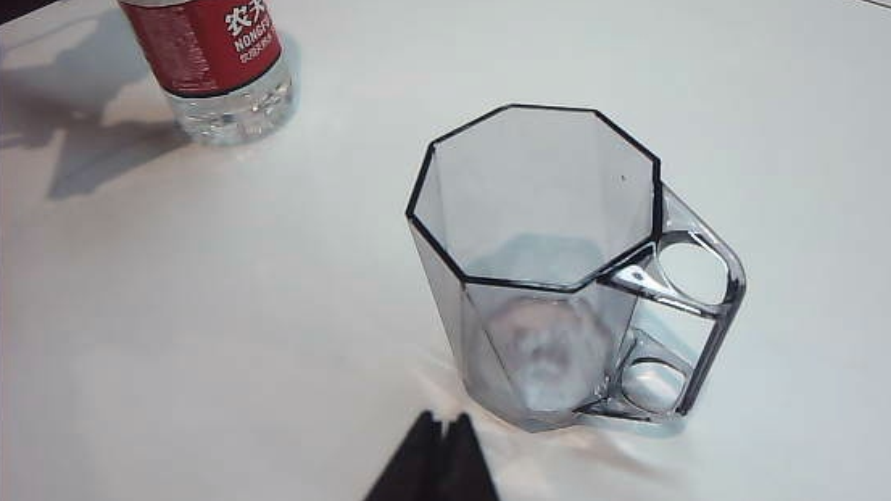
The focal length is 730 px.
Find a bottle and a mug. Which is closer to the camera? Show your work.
Bottle: at (203, 18), depth ≈ 34.1 cm
Mug: at (548, 261), depth ≈ 29.5 cm
Compare the depths: 29.5 < 34.1
Answer: mug
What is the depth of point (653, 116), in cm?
39.5
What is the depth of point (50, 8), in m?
0.496
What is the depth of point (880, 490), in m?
0.254
